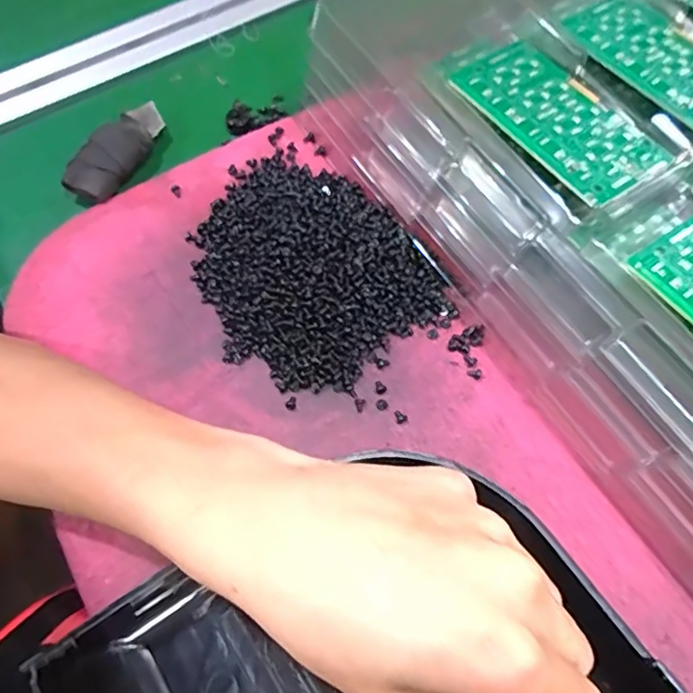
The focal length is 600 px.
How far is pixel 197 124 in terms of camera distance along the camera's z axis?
35.9 cm

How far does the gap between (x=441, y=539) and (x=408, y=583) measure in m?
0.02

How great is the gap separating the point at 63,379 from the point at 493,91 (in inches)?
9.19

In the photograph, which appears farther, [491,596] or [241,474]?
[241,474]

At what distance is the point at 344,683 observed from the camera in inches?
7.29

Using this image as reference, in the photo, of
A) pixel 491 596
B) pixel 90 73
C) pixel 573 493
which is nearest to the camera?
pixel 491 596

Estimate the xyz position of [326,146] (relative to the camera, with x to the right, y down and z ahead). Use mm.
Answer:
(-13, -117, 349)

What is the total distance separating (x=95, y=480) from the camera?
0.646 ft

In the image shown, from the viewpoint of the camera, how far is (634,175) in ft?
0.89

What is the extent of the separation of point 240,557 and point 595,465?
183mm

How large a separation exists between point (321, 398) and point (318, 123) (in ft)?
0.55

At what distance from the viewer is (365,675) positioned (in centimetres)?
18.1

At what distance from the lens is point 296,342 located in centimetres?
29.0

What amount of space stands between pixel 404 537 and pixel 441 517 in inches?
0.72

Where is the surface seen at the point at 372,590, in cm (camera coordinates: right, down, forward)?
(0.7, 7.0, 17.4)

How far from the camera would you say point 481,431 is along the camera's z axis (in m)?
0.29

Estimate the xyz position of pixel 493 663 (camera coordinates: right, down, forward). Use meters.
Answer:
(0.038, 0.084, 0.166)

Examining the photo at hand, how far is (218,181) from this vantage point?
0.33 m

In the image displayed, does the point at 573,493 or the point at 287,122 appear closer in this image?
the point at 573,493

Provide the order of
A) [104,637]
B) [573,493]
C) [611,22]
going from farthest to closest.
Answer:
[611,22] > [573,493] > [104,637]

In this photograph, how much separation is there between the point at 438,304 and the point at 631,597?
153mm

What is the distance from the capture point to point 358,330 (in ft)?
0.98

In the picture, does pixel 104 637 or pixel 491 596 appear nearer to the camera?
pixel 491 596
